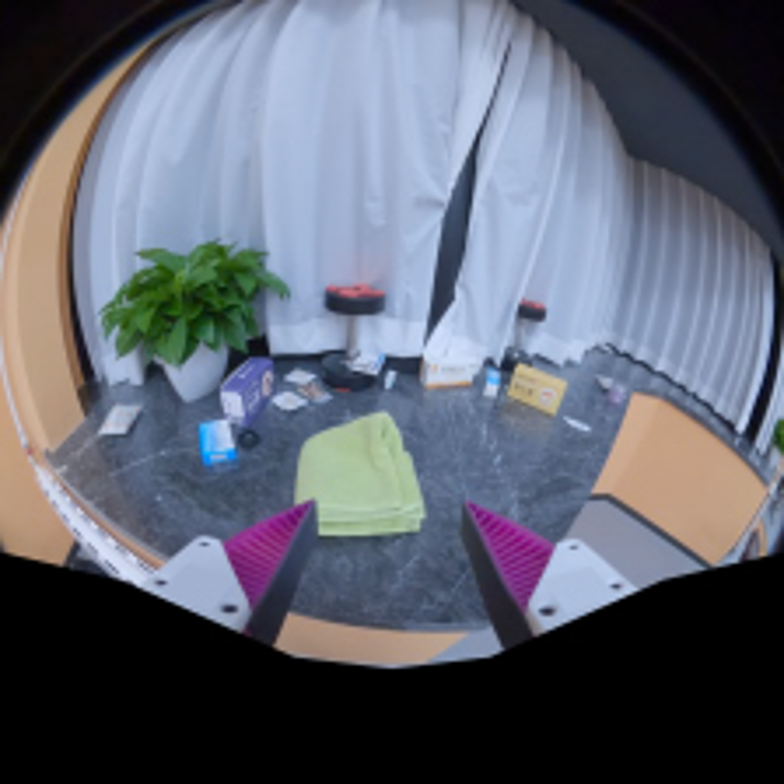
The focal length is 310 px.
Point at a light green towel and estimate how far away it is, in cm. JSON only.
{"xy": [362, 474], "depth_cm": 48.0}
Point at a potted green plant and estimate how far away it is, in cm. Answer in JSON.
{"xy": [187, 313], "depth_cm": 49.8}
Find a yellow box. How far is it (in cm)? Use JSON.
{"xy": [533, 386], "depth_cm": 86.3}
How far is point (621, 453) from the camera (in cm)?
144.5
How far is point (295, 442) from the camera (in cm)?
62.2
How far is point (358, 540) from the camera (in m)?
0.44
